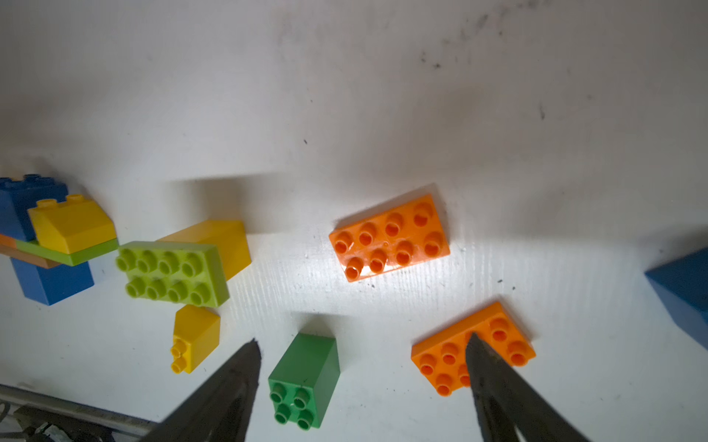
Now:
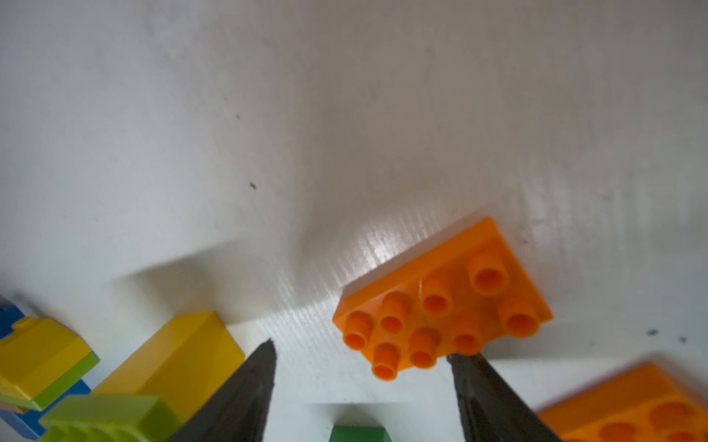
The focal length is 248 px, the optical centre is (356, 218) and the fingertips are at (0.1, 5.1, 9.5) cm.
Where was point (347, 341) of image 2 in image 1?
[335, 248]
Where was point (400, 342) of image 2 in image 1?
[365, 257]
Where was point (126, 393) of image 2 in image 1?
[187, 242]
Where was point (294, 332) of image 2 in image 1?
[296, 247]
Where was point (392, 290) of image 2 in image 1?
[369, 221]
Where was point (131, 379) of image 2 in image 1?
[188, 237]
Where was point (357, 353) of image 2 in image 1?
[334, 268]
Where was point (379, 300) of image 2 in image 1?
[359, 226]
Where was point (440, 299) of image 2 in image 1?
[394, 228]
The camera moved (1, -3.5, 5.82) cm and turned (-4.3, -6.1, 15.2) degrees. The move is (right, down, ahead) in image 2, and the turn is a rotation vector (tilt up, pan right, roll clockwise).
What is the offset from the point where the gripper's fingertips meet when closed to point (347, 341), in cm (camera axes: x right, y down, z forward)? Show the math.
Same point in image 1: (335, 248)
Lens distortion: small
With the camera's turn undone = (335, 248) rotated by (4.3, 6.1, -15.2) degrees = (367, 230)
Parallax in y = 230 − 341 = -111 px
Pixels from centre = 230 − 218 = 12 px
Depth = (focal length × move down − pixels from centre × move ahead) / parallax = (248 × (-3.5) − 12 × 5.82) / (-111) = (-868 − 69.84) / (-111) = -937.84 / (-111) = 8.4 cm
Right of the camera ≈ -0.3 cm
Down from the camera ≈ 3.9 cm
From the fingertips = (right, down, depth) − fingertips = (-0.3, 3.9, 8.4) − (0.1, 5.1, 9.5) = (-0.4, -1.2, -1.1) cm
Would the fingertips close on that exact spot? maybe
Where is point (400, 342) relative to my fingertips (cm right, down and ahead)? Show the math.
Same point in image 1: (365, 257)
Lens distortion: small
With the camera's turn undone = (365, 257) rotated by (4.3, 6.1, -15.2) degrees = (399, 231)
Parallax in y = 231 − 342 = -111 px
Pixels from centre = 231 − 218 = 13 px
Depth = (focal length × move down − pixels from centre × move ahead) / parallax = (248 × (-3.5) − 13 × 5.82) / (-111) = (-868 − 75.66) / (-111) = -943.66 / (-111) = 8.5 cm
Right of the camera ≈ 1.5 cm
Down from the camera ≈ 4.0 cm
From the fingertips = (right, down, depth) − fingertips = (1.5, 4.0, 8.5) − (0.1, 5.1, 9.5) = (1.4, -1.1, -1.0) cm
Would the fingertips close on that exact spot? maybe
